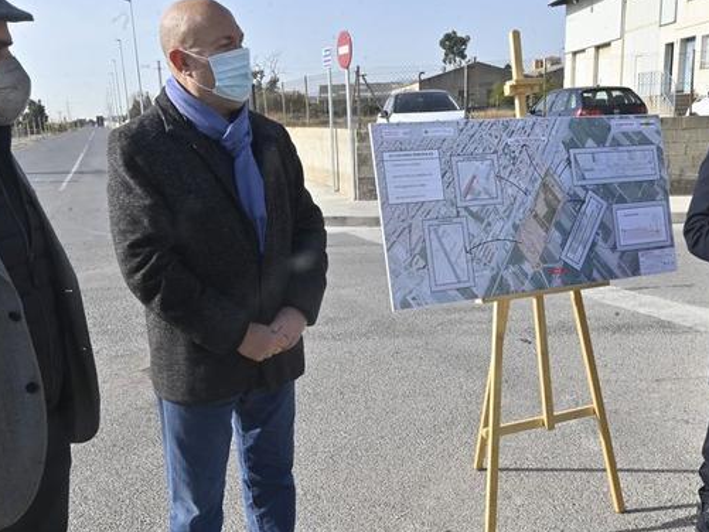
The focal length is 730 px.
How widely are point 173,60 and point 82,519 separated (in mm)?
2187

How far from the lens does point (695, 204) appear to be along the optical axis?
10.1ft

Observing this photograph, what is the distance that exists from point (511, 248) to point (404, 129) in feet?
2.19

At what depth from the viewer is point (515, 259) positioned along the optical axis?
10.1 ft

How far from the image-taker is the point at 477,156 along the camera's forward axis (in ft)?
10.1

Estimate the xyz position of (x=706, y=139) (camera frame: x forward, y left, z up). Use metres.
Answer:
(13.23, -6.41, 2.30)

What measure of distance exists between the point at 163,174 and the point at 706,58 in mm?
32668

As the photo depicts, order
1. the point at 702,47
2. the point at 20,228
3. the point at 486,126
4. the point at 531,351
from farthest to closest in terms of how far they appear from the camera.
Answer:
the point at 702,47
the point at 531,351
the point at 486,126
the point at 20,228

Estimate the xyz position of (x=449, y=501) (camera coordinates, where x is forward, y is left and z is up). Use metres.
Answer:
(3.43, -0.45, -1.12)

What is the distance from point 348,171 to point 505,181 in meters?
12.1

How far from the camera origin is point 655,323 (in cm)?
616

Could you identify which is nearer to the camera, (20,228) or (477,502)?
(20,228)

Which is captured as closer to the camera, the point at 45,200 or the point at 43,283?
the point at 43,283

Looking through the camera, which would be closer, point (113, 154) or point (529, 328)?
point (113, 154)

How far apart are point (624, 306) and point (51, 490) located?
576cm

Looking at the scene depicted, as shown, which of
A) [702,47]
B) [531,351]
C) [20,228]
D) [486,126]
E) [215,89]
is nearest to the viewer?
[20,228]

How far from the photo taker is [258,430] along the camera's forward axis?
2.60m

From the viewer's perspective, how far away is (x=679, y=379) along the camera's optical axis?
16.0ft

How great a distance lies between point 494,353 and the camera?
10.4ft

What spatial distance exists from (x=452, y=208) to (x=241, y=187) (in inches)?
38.8

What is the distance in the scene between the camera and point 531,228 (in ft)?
10.2

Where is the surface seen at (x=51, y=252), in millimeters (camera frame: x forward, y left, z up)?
(2126, 863, 37)

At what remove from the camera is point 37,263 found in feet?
6.69
